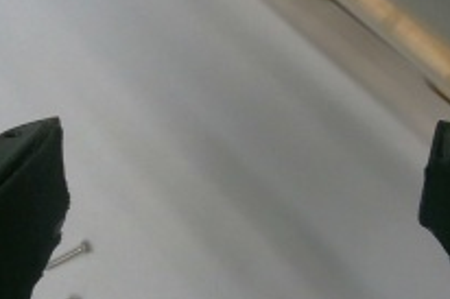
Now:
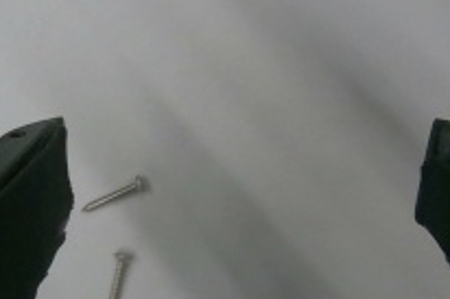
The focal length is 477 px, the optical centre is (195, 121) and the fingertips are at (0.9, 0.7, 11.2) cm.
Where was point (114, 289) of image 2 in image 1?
out of view
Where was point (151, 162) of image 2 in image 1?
[94, 230]
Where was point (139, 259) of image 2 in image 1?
out of view
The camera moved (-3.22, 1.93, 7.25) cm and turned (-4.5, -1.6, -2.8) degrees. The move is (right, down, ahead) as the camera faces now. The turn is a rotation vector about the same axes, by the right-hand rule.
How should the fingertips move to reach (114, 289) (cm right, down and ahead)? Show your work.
In image 1: out of view, so can't triangulate
Estimated depth ≈ 16.9 cm
Right of the camera = (x - centre x) × depth / focal length = (114 - 195) × 16.9 / 477 = -2.9 cm
Down from the camera = (y - centre y) × depth / focal length = (289 - 121) × 16.9 / 477 = 6.0 cm
Offset = (right, down, depth) - fingertips = (-2.9, 6.0, 16.9) - (0.9, 0.7, 11.2) = (-3.8, 5.3, 5.7) cm
Between the fingers? no
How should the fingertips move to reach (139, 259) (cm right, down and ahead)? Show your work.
In image 1: out of view, so can't triangulate
Estimated depth ≈ 17.3 cm
Right of the camera = (x - centre x) × depth / focal length = (139 - 195) × 17.3 / 477 = -2.0 cm
Down from the camera = (y - centre y) × depth / focal length = (259 - 121) × 17.3 / 477 = 5.0 cm
Offset = (right, down, depth) - fingertips = (-2.0, 5.0, 17.3) - (0.9, 0.7, 11.2) = (-2.9, 4.3, 6.1) cm
Between the fingers? no
